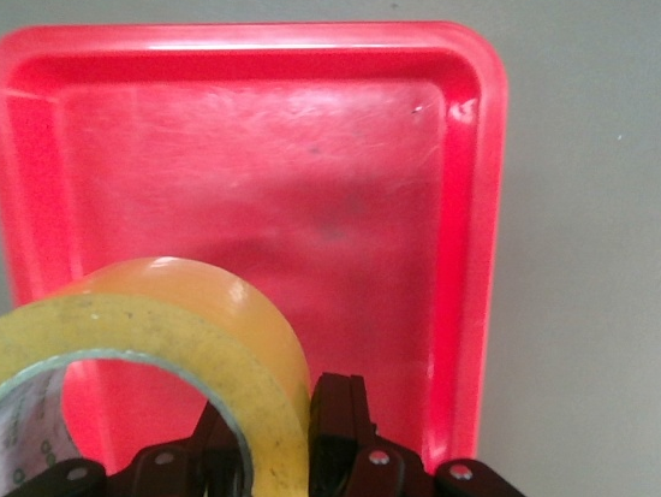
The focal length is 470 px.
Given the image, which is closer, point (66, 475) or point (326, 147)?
point (66, 475)

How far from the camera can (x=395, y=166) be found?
0.269 meters

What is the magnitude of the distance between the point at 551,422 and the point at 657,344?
8.5 cm

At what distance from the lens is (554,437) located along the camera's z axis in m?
0.321

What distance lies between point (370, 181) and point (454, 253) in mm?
64

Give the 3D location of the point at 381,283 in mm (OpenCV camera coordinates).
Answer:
(31, 21, 287)

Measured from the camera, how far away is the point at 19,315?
0.380ft

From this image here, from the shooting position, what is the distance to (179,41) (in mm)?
225

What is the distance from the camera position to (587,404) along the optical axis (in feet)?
1.035

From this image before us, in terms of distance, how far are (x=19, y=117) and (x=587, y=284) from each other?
338 mm

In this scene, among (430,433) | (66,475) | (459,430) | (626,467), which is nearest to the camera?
(66,475)

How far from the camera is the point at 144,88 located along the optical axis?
25.2cm

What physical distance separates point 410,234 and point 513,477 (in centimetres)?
19.5

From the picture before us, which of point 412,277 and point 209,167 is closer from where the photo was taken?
point 209,167

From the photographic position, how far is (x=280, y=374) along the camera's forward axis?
129 mm

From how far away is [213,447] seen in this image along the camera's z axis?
0.121 m

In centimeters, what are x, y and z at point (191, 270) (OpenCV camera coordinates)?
(-4.4, 0.7, 14.5)

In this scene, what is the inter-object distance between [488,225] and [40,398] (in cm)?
21.7

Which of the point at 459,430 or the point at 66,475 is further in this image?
the point at 459,430

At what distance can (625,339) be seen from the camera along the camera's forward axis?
11.98 inches

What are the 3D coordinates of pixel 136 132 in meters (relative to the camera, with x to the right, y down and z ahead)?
(-0.109, -0.065, 0.258)

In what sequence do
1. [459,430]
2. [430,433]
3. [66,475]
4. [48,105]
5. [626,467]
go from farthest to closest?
[626,467] → [430,433] → [459,430] → [48,105] → [66,475]

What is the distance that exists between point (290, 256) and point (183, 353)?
0.162 metres
